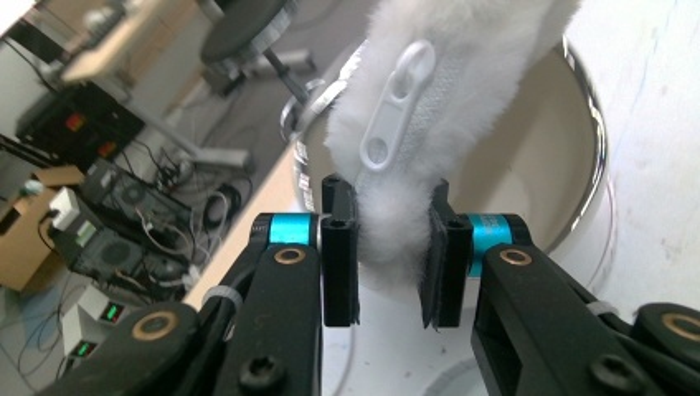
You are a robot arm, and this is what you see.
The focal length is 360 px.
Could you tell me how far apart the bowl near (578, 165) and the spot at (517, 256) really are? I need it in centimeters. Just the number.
9.7
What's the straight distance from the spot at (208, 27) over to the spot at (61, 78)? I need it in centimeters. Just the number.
71.2
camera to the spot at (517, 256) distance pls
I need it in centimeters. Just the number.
7.4
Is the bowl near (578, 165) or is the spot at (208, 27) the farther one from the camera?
spot at (208, 27)
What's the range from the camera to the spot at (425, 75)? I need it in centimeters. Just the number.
9.1
